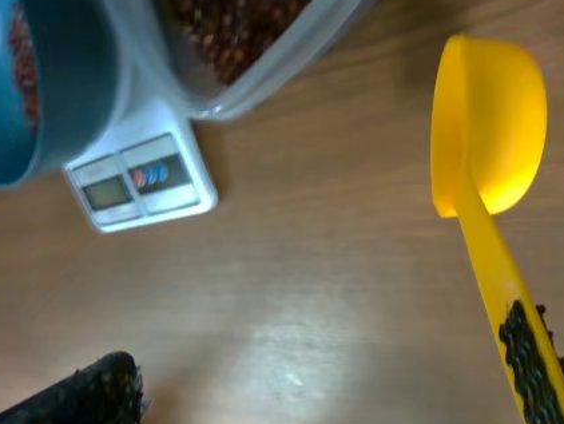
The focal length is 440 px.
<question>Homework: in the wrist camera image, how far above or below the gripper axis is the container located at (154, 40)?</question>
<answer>up: 63 mm</answer>
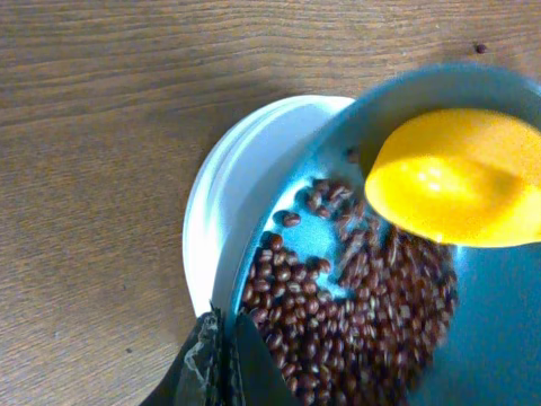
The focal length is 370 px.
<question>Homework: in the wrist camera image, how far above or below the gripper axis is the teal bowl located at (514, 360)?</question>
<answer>down: 65 mm</answer>
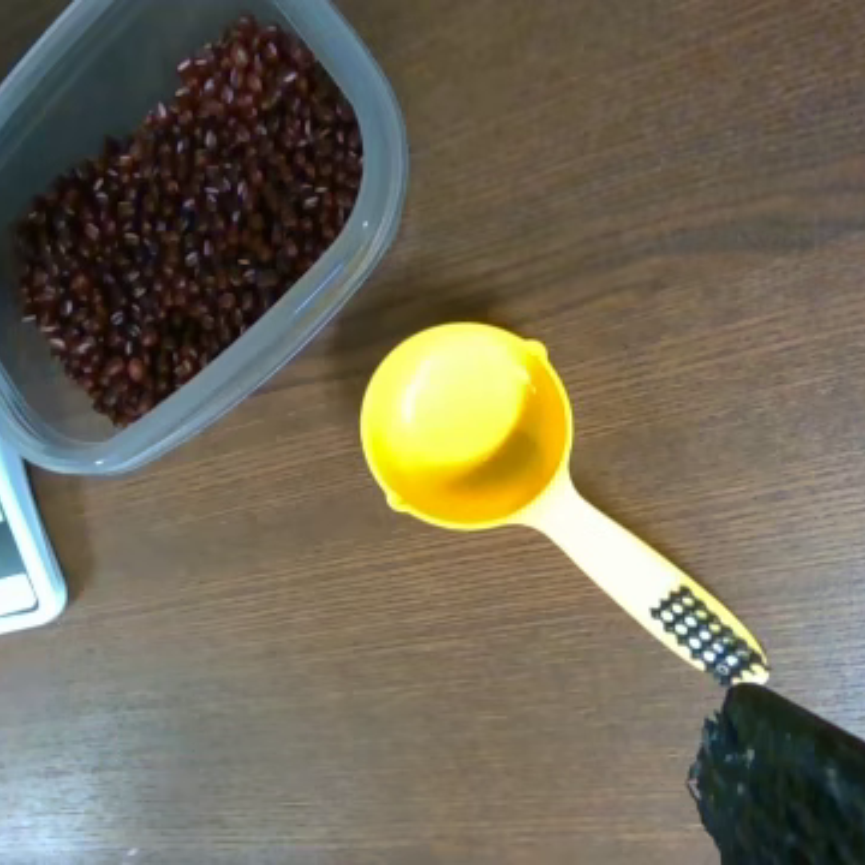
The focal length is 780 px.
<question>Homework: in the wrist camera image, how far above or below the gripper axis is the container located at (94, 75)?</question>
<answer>up: 72 mm</answer>
